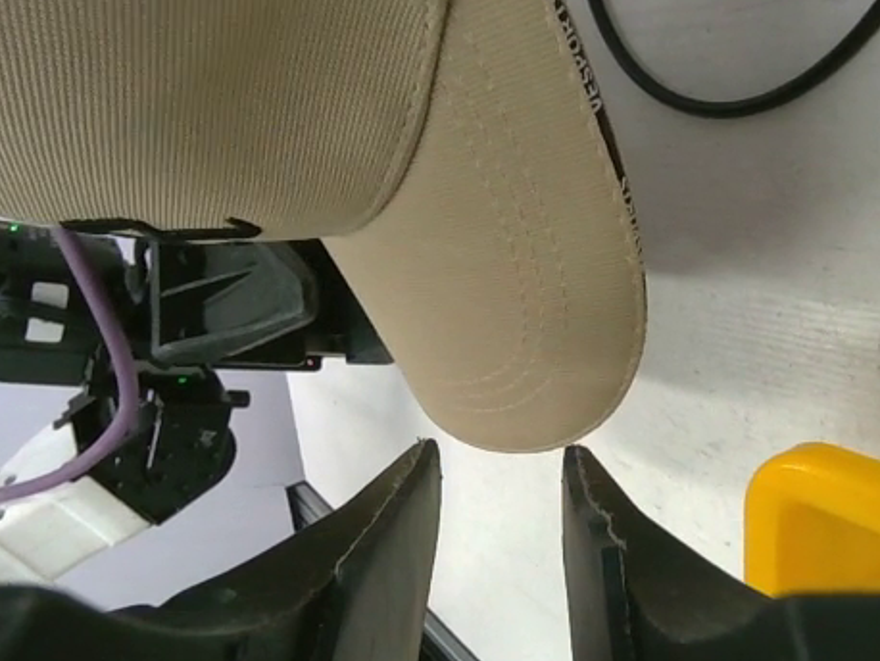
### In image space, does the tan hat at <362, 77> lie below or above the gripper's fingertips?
above

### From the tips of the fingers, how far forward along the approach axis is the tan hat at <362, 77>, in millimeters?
36 millimeters

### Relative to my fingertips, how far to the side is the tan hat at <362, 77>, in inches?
0.9 inches left

